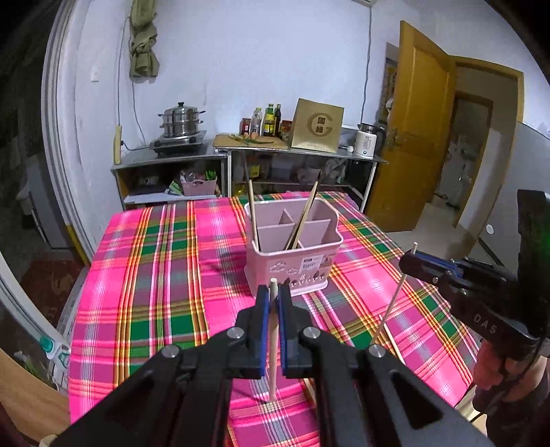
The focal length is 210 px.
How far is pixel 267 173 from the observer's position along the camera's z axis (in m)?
1.560

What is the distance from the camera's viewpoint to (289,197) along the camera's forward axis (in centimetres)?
68.1

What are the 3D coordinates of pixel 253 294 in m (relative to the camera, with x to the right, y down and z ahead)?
(-0.031, 0.100, 0.352)

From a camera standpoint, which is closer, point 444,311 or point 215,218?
point 444,311

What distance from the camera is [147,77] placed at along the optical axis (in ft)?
3.340

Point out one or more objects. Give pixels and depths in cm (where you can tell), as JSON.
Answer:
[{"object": "pink divided utensil holder", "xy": [295, 272], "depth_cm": 33.3}, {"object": "pale wooden chopstick", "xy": [273, 347]}, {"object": "kettle", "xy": [367, 141], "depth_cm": 119.9}, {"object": "yellow door", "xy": [412, 138], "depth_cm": 129.8}, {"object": "pink plaid tablecloth", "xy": [154, 275], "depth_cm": 36.4}, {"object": "gold box", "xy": [318, 126], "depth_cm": 110.8}]

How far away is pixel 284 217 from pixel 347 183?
59.70 inches

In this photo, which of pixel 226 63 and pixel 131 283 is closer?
pixel 131 283

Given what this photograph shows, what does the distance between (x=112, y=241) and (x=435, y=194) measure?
3986 millimetres

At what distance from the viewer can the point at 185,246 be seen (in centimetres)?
44.1

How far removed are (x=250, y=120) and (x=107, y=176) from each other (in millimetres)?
1056

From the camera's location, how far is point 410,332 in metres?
0.300

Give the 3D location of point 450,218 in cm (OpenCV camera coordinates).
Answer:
(288.4, -28.9, 249.6)

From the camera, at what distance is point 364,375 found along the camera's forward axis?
0.058 metres

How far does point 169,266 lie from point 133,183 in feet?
3.759

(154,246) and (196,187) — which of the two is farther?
(196,187)

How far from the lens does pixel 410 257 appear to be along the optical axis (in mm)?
152

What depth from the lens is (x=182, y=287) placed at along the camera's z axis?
35.2cm
